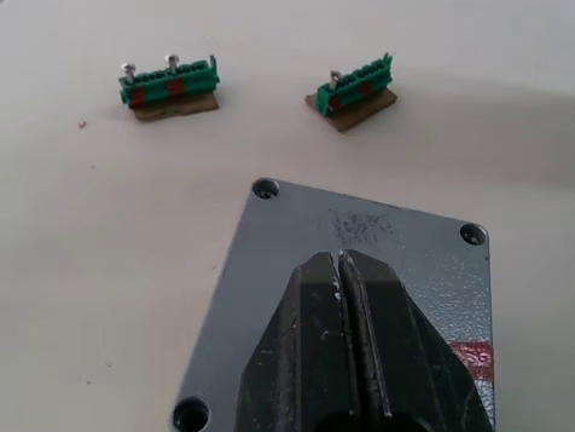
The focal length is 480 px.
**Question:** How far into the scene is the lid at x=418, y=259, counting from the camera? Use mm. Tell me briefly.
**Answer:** The lid at x=418, y=259 appears at a camera distance of 120 mm.

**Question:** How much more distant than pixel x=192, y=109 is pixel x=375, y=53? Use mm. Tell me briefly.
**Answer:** Seen from the camera, pixel x=375, y=53 lies further off than pixel x=192, y=109 by about 37 mm.

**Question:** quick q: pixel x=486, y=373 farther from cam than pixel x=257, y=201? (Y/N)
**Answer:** N.

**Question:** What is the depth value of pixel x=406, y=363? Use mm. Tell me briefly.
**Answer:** From the lens, pixel x=406, y=363 is about 62 mm away.

